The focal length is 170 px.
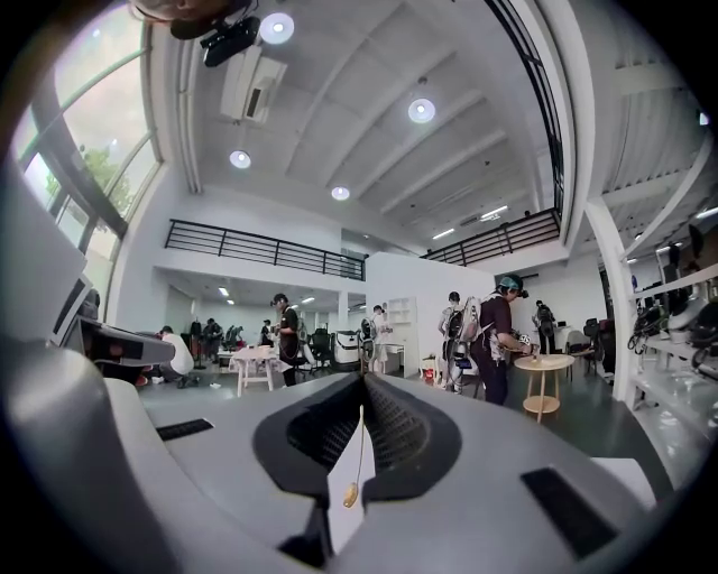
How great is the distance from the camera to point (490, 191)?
256.63 inches

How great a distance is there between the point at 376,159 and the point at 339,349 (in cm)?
711.4

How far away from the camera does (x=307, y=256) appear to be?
6.06 m

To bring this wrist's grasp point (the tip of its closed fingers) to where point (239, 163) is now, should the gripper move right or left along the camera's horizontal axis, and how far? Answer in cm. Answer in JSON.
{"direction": "left", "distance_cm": 360.5}

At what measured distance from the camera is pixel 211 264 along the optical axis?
156.04 inches

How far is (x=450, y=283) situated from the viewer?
14.131ft

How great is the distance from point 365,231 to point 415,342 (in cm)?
570.0

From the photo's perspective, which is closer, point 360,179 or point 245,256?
point 245,256

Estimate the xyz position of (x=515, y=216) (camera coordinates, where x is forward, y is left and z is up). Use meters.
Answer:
(7.397, -8.780, 4.143)

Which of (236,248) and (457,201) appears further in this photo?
(457,201)

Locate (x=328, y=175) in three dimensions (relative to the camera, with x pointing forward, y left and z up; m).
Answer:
(6.194, 1.441, 4.689)

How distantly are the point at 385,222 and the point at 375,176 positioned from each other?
2907 millimetres

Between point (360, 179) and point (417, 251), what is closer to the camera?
point (360, 179)

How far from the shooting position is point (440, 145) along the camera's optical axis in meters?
4.94

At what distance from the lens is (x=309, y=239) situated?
619.6 cm

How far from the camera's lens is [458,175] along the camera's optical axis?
6.08 metres

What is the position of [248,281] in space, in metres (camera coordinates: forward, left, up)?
(4.922, 3.726, 0.219)

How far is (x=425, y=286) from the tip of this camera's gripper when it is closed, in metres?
5.09

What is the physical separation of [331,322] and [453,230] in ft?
31.20

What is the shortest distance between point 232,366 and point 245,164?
5326mm

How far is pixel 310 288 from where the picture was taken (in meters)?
5.88

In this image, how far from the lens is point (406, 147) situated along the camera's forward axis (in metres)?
5.10

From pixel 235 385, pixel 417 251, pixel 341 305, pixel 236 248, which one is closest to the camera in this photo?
pixel 235 385

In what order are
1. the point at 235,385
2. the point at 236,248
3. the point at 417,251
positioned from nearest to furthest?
1. the point at 235,385
2. the point at 236,248
3. the point at 417,251

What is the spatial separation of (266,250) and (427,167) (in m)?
7.11

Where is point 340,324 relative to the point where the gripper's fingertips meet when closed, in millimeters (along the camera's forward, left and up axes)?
(5973, 813, -1258)

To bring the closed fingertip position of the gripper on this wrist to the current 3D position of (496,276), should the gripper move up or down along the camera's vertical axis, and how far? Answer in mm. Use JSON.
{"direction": "up", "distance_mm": 477}
